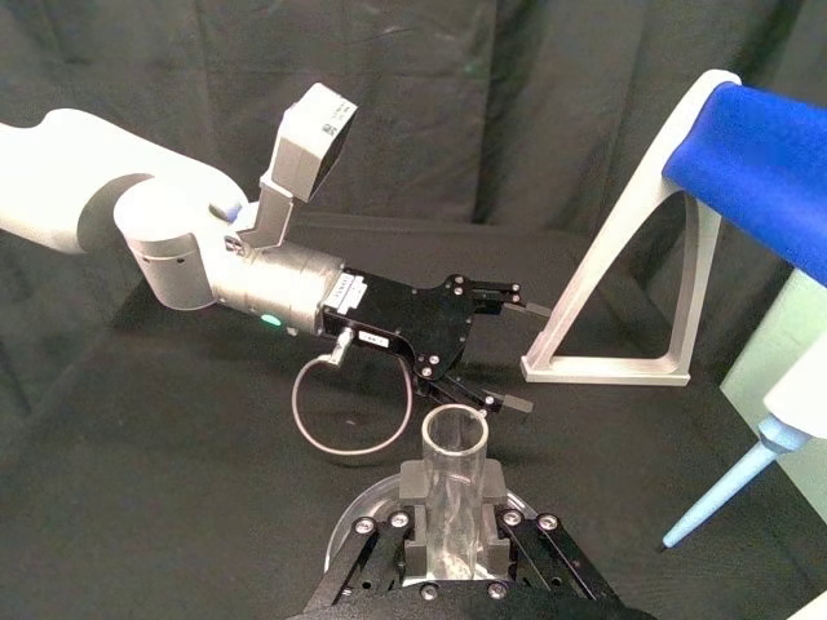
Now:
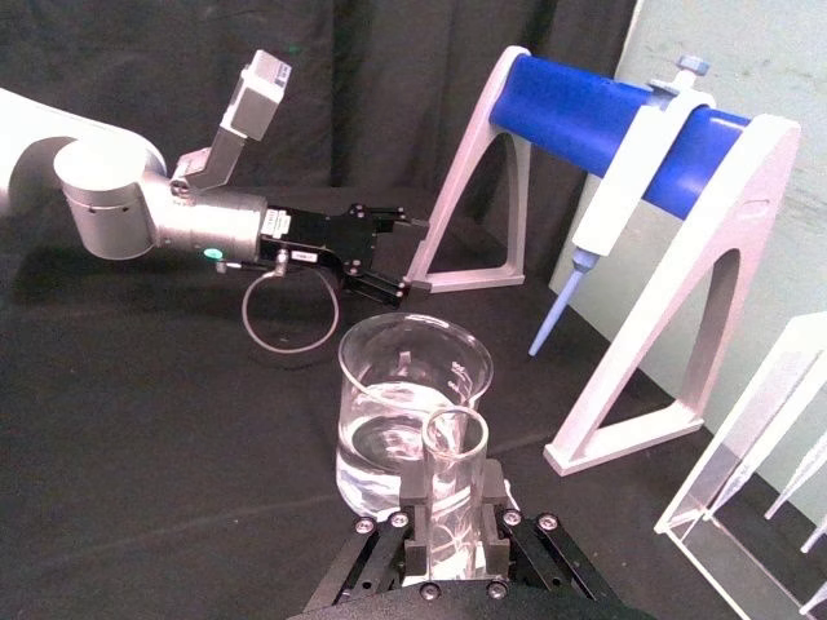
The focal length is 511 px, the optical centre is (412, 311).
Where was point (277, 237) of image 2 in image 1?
[342, 311]
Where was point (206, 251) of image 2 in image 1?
[263, 316]
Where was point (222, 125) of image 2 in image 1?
[264, 181]
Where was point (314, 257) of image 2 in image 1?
[385, 342]
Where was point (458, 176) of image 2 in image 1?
[609, 240]
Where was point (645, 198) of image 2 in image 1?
out of view
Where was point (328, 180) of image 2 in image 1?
[470, 215]
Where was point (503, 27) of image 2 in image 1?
[712, 44]
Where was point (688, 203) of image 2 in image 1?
out of view
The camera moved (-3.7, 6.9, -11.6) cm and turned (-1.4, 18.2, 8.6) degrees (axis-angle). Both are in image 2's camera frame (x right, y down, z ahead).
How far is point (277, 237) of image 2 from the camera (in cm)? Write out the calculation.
Same point in image 1: (342, 311)
Lens distortion: small
Corrected for the turn = (342, 311) rotated by (1.4, -18.2, -8.6) degrees = (163, 322)
Parallax in x = 163 − 277 = -114 px
Pixels from centre = 163 − 412 = -249 px
Depth = (focal length × move right − pixels from centre × move ahead) / parallax = (511 × (-3.7) − (-249) × (-11.6)) / (-114) = (-1890.7 − 2888.4) / (-114) = -4779.1 / (-114) = 41.9 cm
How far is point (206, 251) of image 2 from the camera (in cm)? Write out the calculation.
Same point in image 1: (263, 316)
Lens distortion: small
Corrected for the turn = (263, 316) rotated by (1.4, -18.2, -8.6) degrees = (64, 343)
Parallax in x = 64 − 206 = -142 px
Pixels from centre = 64 − 412 = -348 px
Depth = (focal length × move right − pixels from centre × move ahead) / parallax = (511 × (-3.7) − (-348) × (-11.6)) / (-142) = (-1890.7 − 4036.8) / (-142) = -5927.5 / (-142) = 41.7 cm
